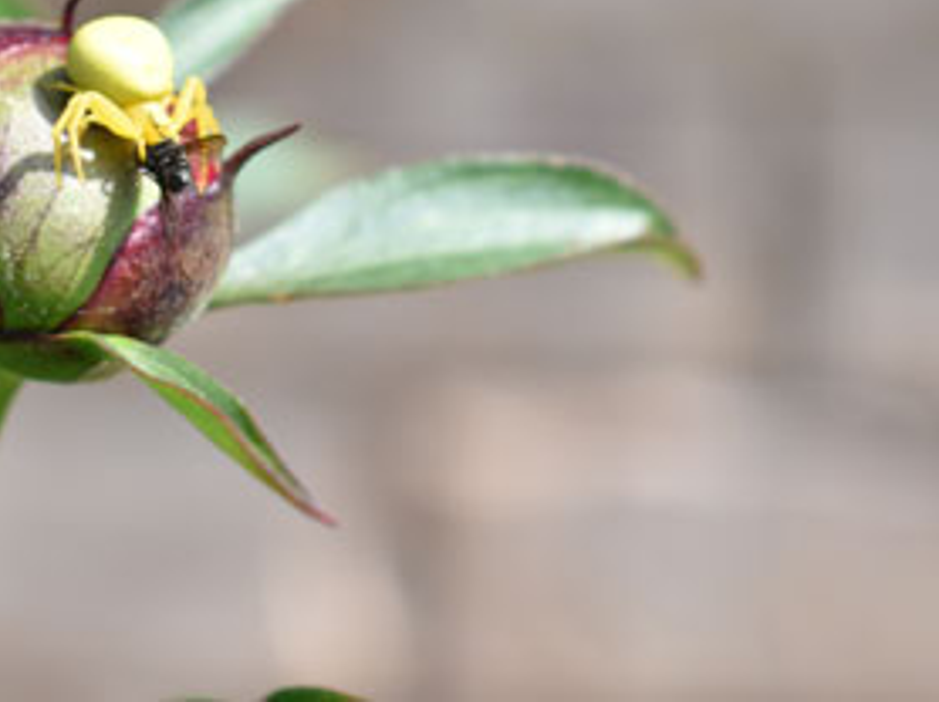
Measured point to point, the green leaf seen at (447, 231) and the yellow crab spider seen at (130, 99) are 2.8 centimetres apart.
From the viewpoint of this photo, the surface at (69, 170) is 19.6 centimetres away.
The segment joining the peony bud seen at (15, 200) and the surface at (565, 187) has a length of 4.3 centimetres.
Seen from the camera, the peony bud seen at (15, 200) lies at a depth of 19.4 centimetres.
